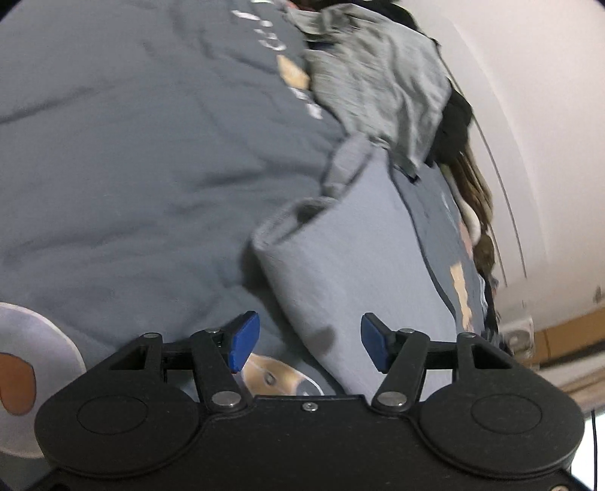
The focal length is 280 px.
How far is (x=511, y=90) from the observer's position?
3.675ft

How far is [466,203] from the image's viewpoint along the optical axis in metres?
1.271

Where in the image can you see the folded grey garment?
[362, 272]

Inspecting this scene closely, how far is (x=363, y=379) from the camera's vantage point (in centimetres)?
20.3

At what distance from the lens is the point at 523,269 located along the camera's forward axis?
1.556 m

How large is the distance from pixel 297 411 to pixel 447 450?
3.5cm

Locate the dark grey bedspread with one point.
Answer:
(125, 170)

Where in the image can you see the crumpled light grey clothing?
(374,76)

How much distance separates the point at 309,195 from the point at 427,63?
357mm

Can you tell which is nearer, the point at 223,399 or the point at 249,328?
the point at 223,399

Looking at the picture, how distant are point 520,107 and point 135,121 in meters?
1.825

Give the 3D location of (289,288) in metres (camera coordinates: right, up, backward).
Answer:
(-0.012, -0.022, -0.162)

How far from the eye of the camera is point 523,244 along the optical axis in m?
1.486

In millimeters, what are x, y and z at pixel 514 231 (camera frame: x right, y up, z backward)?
(1313, 114, -1470)

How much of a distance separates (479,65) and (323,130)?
5.039 ft

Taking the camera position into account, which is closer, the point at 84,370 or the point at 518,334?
the point at 84,370

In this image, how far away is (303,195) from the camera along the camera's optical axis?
0.241 m

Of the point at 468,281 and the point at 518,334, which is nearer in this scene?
the point at 468,281

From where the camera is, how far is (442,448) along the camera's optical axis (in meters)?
0.042

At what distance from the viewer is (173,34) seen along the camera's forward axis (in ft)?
0.560
